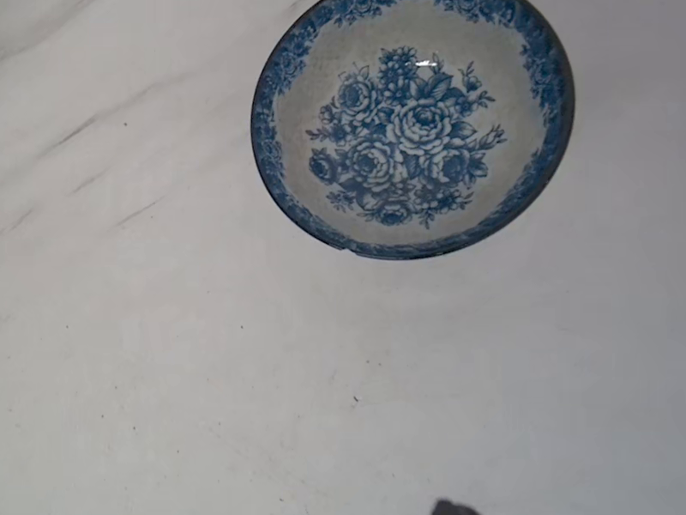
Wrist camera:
Tell me if the table seen at x=153, y=319 is nearer to the camera than 8 in.
No.
Quick check: how far is the blue bowl seen at x=410, y=114 from the table seen at x=153, y=319?
Roughly 6.4 in.
What distance is the surface at x=145, y=401 from the camera at?
Roughly 11.6 in.
How far is the blue bowl seen at x=410, y=114 from me, looking through this camera?
Roughly 11.7 in.
Report the depth value at the surface at x=212, y=314.
Roughly 11.9 in.
Where along the depth axis is the surface at x=646, y=45, counting from the camera?
Roughly 11.9 in.
is the camera less than 20 in away from the surface at x=265, y=82
Yes.
